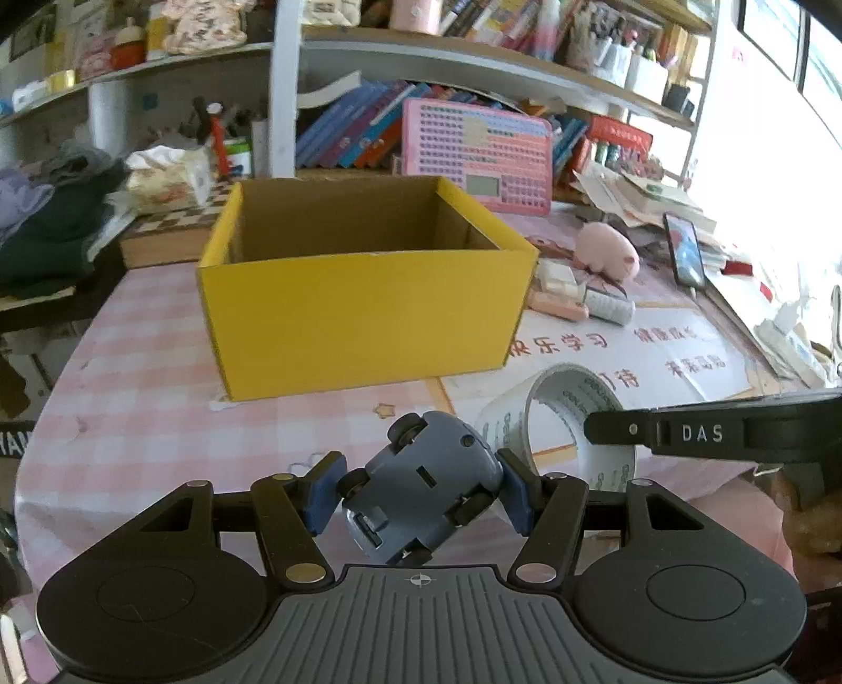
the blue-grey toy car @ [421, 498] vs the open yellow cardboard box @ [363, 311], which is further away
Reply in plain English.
The open yellow cardboard box, I'd say.

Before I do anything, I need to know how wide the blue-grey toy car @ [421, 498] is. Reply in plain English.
I'd say 3.5 centimetres.

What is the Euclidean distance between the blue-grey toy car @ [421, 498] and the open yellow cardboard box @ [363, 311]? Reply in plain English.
Somewhere around 16.8 centimetres.

